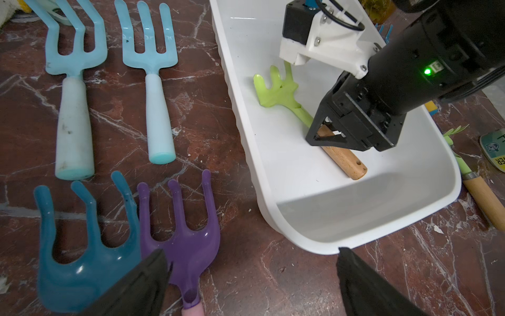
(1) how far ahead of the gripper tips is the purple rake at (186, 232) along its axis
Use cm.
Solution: Estimated 6.1 cm.
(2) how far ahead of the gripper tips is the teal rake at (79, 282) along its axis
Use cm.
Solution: Estimated 2.1 cm.
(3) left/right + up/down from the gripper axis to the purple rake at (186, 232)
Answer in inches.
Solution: Shift 2.5 in left and 2.0 in down.
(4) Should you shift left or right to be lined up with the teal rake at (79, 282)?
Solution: I'm going with left.
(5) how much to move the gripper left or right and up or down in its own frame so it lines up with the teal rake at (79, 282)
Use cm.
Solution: Move 13.8 cm left and 5.9 cm down.
